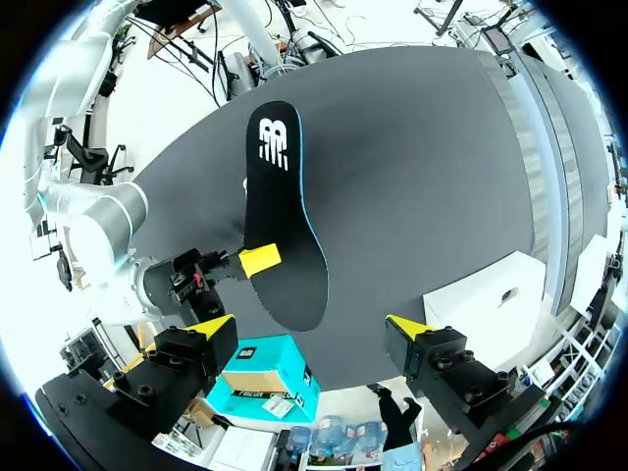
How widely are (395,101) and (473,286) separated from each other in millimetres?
498

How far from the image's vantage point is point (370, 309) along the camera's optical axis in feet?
1.686

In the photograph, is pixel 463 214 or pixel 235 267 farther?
pixel 463 214

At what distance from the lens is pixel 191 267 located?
0.667 feet

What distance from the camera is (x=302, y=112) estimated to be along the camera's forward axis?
1.414ft

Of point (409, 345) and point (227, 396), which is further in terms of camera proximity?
point (227, 396)

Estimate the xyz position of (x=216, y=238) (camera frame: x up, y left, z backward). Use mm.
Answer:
(5, 267, -535)

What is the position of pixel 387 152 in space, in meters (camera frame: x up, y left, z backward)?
(0.203, -0.173, -0.425)

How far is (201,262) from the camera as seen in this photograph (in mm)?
213

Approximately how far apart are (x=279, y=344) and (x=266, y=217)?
45.3cm

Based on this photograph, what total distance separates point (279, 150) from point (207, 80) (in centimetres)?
170.0

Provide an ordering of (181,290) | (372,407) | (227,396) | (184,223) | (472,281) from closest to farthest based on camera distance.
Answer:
(181,290) → (472,281) → (184,223) → (227,396) → (372,407)

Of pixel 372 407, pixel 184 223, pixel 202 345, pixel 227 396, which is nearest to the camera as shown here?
pixel 202 345

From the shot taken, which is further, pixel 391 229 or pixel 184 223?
pixel 184 223

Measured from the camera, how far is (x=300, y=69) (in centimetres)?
40.2

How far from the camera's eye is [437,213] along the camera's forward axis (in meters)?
0.436

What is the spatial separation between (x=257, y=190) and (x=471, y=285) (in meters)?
0.533

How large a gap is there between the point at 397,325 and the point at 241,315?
23.01 inches

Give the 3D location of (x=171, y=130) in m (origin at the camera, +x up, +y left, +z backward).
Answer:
(0.956, 1.217, -1.293)

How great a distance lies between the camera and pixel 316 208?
478 millimetres

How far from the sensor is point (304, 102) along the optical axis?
42.4cm

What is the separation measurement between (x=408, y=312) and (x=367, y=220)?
281mm

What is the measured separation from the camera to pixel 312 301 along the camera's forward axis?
228mm
